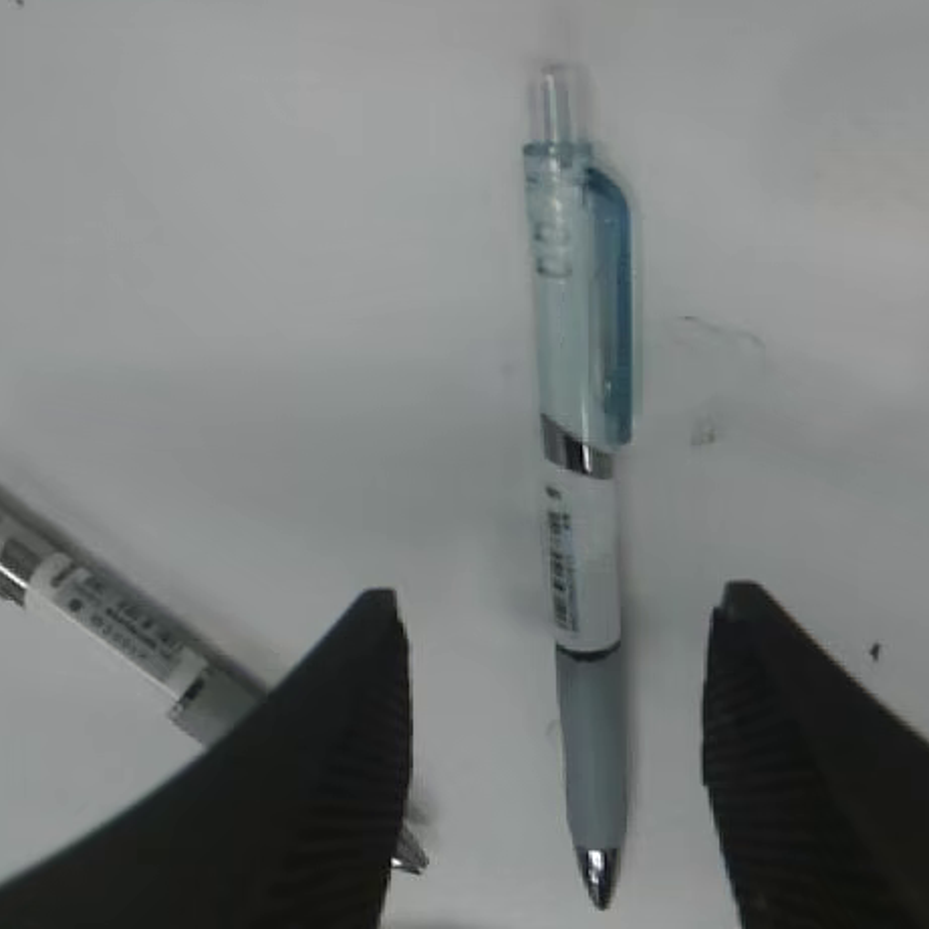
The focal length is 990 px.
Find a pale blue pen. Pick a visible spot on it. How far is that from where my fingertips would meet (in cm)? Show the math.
Where the fingertips would meet: pixel (550, 613), depth: about 12.1 cm
Pale blue pen: pixel (581, 222), depth: about 15.0 cm
Forward = object depth - fingertip depth = 15.0 - 12.1 = 2.9 cm
Right of the fingertips: about 0.4 cm
Down from the fingertips: about -5.3 cm
Distance = sqrt(forward^2 + right^2 + down^2) = sqrt(2.9^2 + 0.4^2 + (-5.3)^2) = 6.1 cm
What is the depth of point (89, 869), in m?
0.066
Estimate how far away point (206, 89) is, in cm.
15.8
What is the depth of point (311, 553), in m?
0.179
